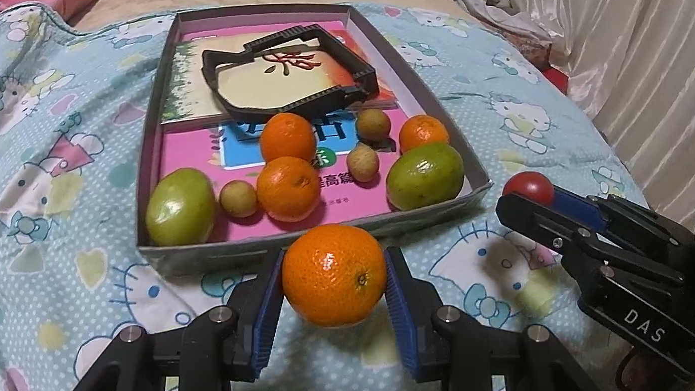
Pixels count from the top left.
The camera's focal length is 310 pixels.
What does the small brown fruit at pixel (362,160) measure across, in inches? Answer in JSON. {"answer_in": 0.9}
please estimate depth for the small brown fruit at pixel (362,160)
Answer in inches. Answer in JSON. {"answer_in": 8.1}
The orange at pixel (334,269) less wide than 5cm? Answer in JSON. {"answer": true}
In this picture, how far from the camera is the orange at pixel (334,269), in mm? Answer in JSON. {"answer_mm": 98}
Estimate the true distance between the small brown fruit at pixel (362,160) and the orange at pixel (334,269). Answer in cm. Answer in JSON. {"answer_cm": 11.7}
